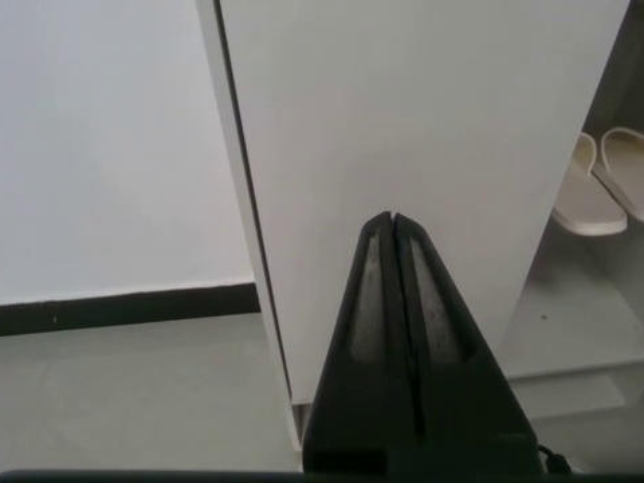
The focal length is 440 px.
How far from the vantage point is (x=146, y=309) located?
2.464ft

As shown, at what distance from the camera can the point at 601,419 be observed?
1.984 feet

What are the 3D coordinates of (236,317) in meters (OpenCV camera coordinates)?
(-0.144, 0.129, 0.764)

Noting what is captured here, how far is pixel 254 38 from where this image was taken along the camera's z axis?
22.9 centimetres

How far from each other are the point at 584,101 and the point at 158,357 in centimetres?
68.0

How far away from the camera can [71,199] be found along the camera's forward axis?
0.620 meters

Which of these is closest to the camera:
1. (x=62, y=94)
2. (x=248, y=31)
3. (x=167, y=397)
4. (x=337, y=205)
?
(x=248, y=31)

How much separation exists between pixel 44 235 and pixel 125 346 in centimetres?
21.2

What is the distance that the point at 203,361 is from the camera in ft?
2.341

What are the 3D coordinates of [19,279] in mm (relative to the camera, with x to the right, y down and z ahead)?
(-459, 59, 706)

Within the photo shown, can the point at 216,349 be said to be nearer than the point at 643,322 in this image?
No

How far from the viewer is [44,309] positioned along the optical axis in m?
0.737

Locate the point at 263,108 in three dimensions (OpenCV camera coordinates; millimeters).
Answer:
(-33, -76, 254)

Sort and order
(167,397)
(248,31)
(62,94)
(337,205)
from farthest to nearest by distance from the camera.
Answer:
(167,397)
(62,94)
(337,205)
(248,31)

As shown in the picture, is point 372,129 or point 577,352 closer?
point 372,129

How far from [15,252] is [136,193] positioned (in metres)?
0.215

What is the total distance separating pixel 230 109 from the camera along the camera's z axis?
25.1 cm

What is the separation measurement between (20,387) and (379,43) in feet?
2.467

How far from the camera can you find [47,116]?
1.787 ft

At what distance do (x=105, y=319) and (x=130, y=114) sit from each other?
375mm

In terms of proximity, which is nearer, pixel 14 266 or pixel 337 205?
pixel 337 205

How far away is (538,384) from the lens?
0.635 metres

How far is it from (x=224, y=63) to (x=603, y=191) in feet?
1.260
